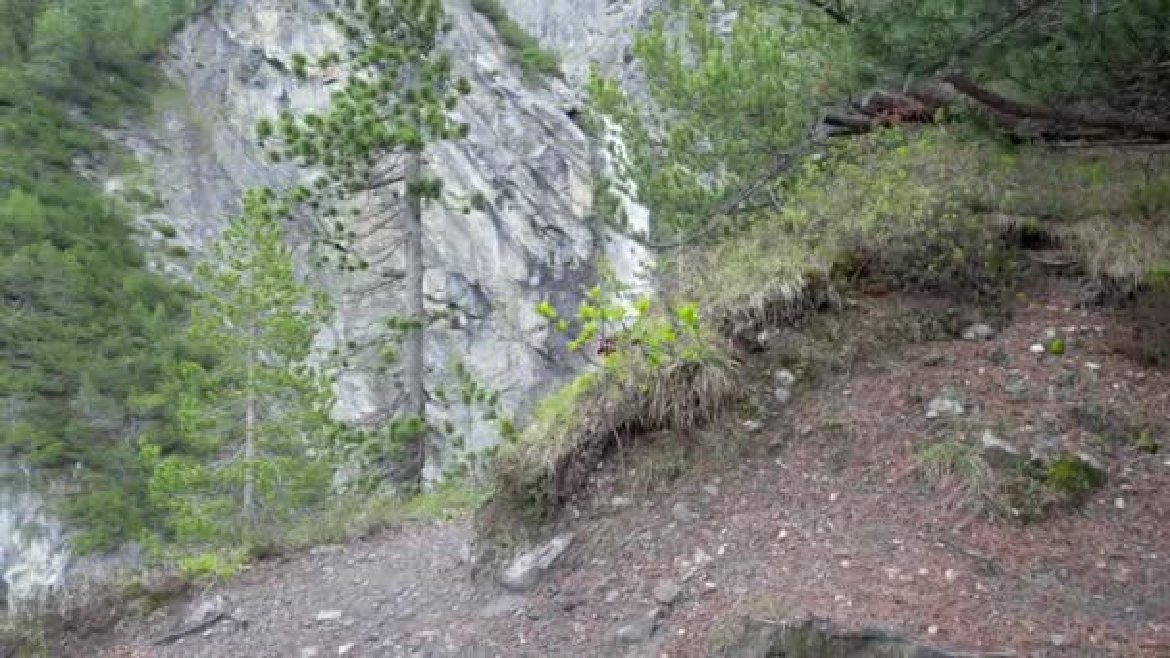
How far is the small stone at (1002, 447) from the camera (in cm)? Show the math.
Endpoints: (980, 439), (1018, 463)
Real span ≈ 21.7 cm
Span in the image = sqrt((1018 - 980)^2 + (463 - 439)^2) = 45 px
Focal length ≈ 840 px
Distance from the camera = focal length * real span / span in the image = 840 * 21.7 / 45 = 405.1 cm
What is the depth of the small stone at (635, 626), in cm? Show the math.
Endpoints: (615, 637), (661, 610)
Real span ≈ 25.4 cm
Span in the image = sqrt((661 - 615)^2 + (637 - 610)^2) = 53 px
Distance from the camera = focal length * real span / span in the image = 840 * 25.4 / 53 = 402.6 cm
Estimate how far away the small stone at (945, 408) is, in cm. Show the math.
Endpoints: (925, 412), (965, 407)
Real span ≈ 21.2 cm
Span in the image = sqrt((965 - 925)^2 + (412 - 407)^2) = 40 px
Distance from the camera = focal length * real span / span in the image = 840 * 21.2 / 40 = 445.2 cm
